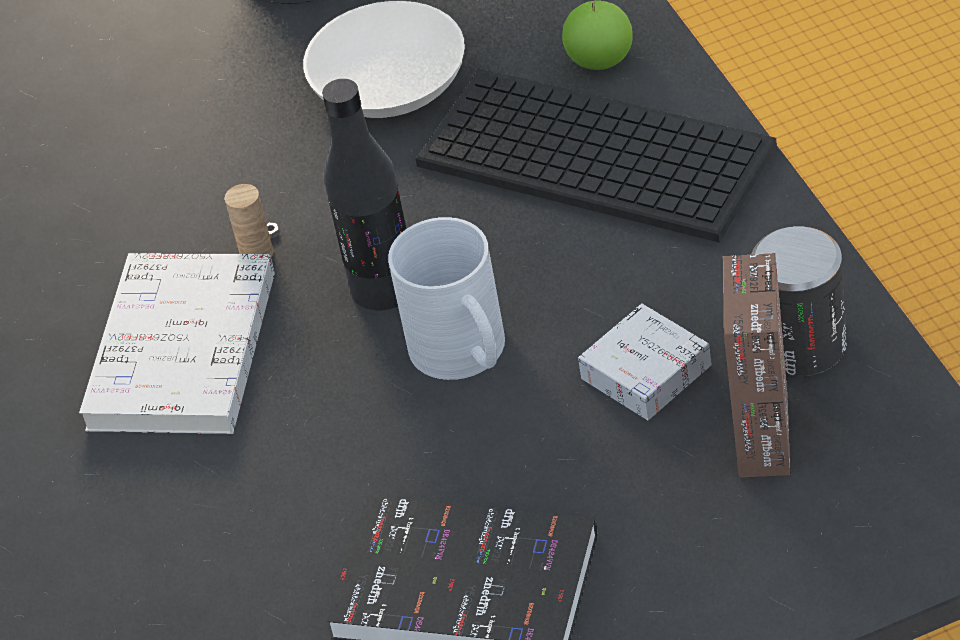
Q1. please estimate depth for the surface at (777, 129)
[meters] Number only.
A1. 3.85

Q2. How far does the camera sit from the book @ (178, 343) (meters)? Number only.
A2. 2.52

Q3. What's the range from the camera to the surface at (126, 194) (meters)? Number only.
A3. 2.70

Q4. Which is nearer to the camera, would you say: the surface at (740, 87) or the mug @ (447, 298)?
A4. mug @ (447, 298)

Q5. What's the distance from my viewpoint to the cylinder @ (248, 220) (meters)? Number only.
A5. 2.57

